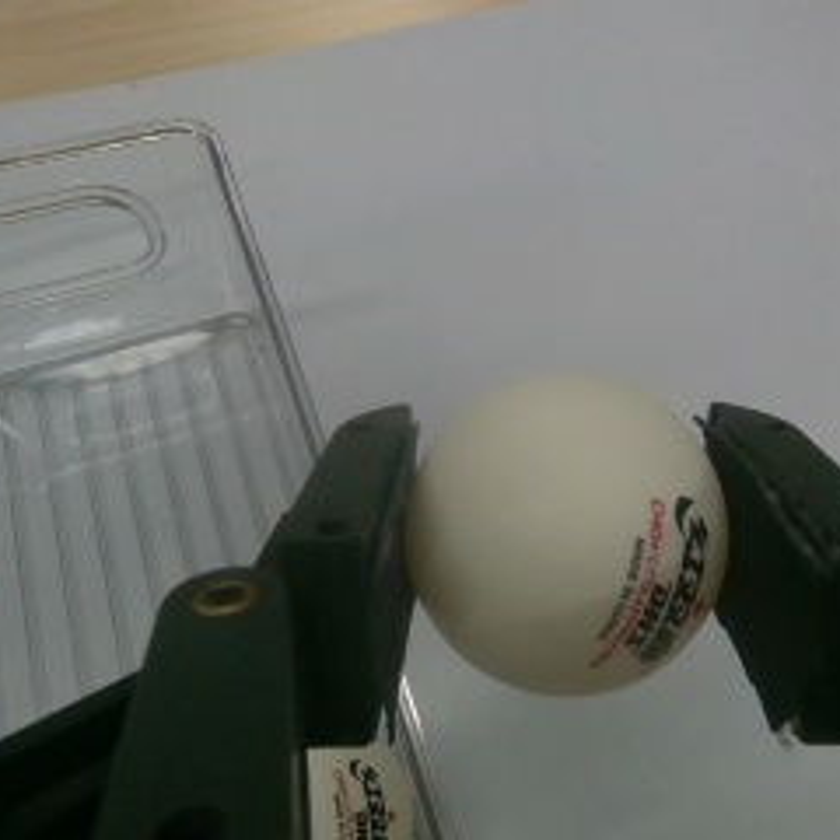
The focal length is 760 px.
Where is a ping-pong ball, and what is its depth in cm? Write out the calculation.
Position in the image: (565, 519)
Edges: (407, 535), (726, 535)
Size in the image = 726 - 407 = 319 px
Physical size: about 3.6 cm
Distance = focal length * physical size / size in the image = 760 * 3.6 / 319 = 8.6 cm
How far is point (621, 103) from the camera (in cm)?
29.8
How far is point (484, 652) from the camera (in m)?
0.084
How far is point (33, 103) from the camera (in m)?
0.275
